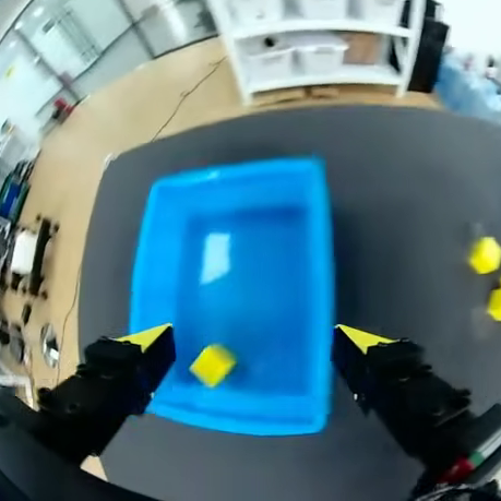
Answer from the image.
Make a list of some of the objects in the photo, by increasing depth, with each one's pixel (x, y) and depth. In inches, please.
yellow block: [144, 338], 3.3 in
yellow block: [364, 340], 3.3 in
yellow block: [213, 365], 7.7 in
blue tray: [239, 258], 9.9 in
white storage shelf: [376, 74], 40.4 in
white plastic basket: [262, 63], 40.4 in

